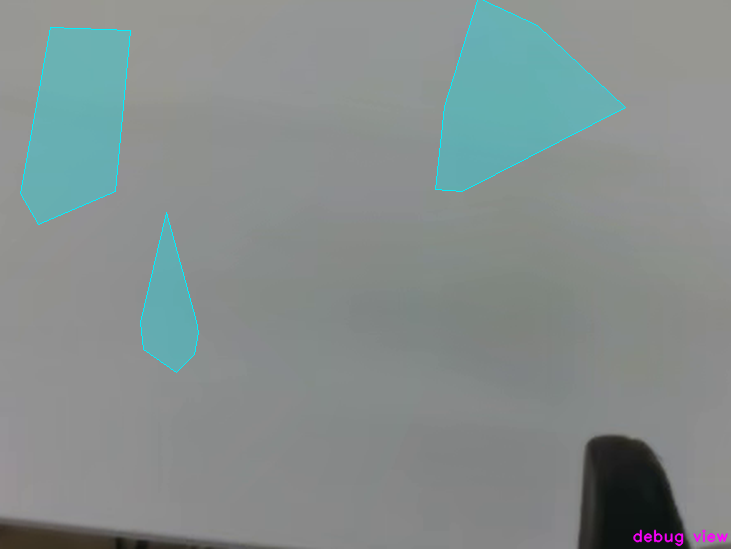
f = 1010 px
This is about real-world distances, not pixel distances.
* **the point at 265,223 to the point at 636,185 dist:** 20.0 centimetres.
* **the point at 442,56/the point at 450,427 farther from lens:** The point at 442,56.
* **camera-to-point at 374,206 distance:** 53.8 centimetres.
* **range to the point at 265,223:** 53.5 centimetres.
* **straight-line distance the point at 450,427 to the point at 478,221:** 11.5 centimetres.
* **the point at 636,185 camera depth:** 54.0 centimetres.
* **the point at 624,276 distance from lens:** 51.6 centimetres.
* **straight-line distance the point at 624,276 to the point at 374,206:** 13.7 centimetres.
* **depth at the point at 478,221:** 53.3 centimetres.
